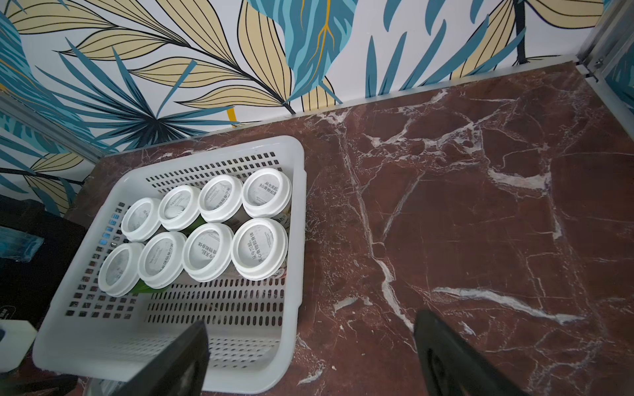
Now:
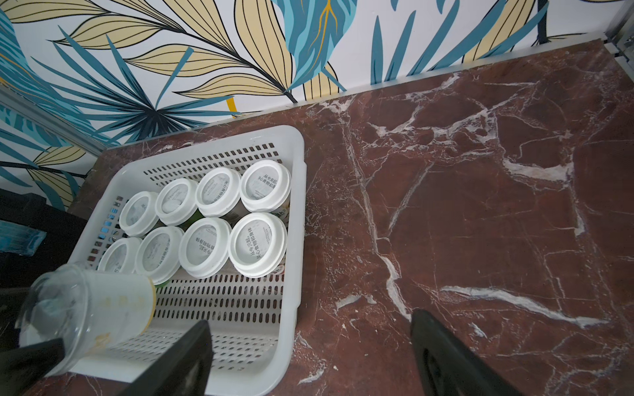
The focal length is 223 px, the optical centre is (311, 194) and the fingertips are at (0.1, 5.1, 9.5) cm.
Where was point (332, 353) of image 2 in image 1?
[330, 354]
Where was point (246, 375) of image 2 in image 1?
[249, 373]
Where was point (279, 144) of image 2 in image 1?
[280, 153]
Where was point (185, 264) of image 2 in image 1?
[188, 268]
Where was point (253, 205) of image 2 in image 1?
[255, 210]
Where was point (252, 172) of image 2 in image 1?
[254, 180]
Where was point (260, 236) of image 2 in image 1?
[261, 241]
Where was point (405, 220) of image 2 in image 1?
[398, 226]
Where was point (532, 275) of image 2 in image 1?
[516, 276]
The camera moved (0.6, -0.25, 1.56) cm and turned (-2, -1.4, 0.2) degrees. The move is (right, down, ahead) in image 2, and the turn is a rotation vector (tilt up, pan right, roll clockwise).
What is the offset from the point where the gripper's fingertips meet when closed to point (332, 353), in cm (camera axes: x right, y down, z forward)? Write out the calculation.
In image 1: (330, 354)
Lens distortion: small, but non-square pixels can throw off triangulation
Estimated depth ≈ 25.8 cm
Right of the camera ≈ 2.4 cm
Down from the camera ≈ 17.2 cm
From the fingertips = (right, down, depth) - fingertips = (2.4, 17.2, 25.8) - (0.1, 5.1, 9.5) = (2.3, 12.1, 16.3) cm
Between the fingers? no
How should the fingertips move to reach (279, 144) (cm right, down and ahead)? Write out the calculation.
In image 1: (280, 153)
Lens distortion: small
Without the rotation = (280, 153) rotated by (2, 1.4, -0.2) degrees = (285, 145)
Parallax in x = 285 - 279 = 6 px, too small to triangulate
Estimated depth ≈ 30.3 cm
Right of the camera ≈ -4.3 cm
Down from the camera ≈ -6.4 cm
From the fingertips = (right, down, depth) - fingertips = (-4.3, -6.4, 30.3) - (0.1, 5.1, 9.5) = (-4.4, -11.5, 20.8) cm
Between the fingers? no
